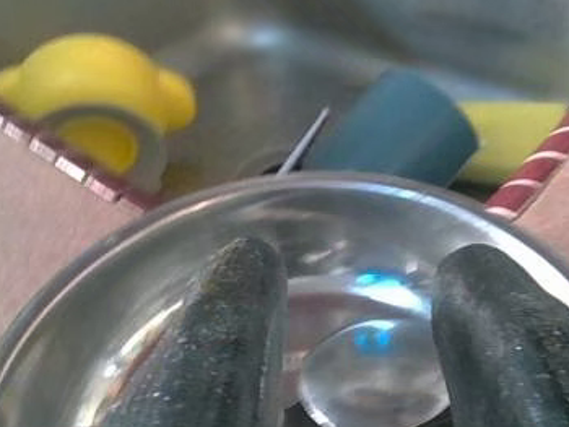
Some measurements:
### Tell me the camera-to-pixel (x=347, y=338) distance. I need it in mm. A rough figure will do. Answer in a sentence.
Relative to the camera, pixel (x=347, y=338) sits at a depth of 157 mm.

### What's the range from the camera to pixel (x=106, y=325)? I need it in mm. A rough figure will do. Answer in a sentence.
Seen from the camera, pixel (x=106, y=325) lies at a depth of 162 mm.

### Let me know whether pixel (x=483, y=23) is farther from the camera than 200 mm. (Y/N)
Y

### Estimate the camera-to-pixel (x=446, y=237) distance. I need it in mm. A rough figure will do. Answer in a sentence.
The camera sees pixel (x=446, y=237) at a depth of 166 mm.

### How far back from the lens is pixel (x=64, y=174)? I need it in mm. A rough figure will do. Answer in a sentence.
The distance between the lens and pixel (x=64, y=174) is 253 mm.

